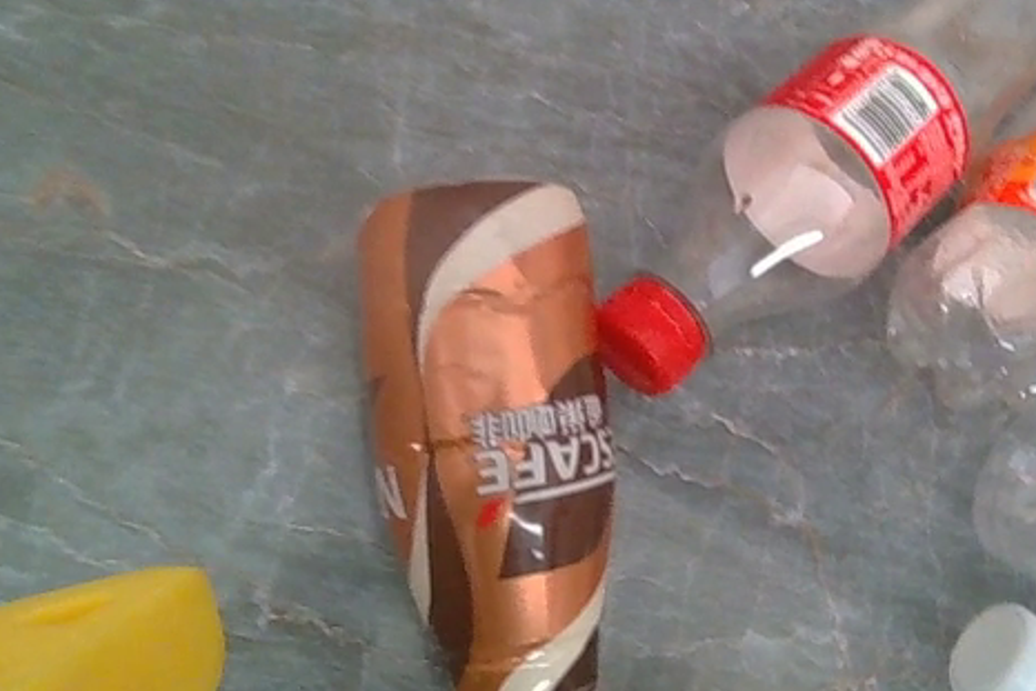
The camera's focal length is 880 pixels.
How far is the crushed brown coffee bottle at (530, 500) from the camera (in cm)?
20.6
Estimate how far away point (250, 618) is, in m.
0.216
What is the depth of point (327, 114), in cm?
26.3
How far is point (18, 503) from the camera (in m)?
0.208
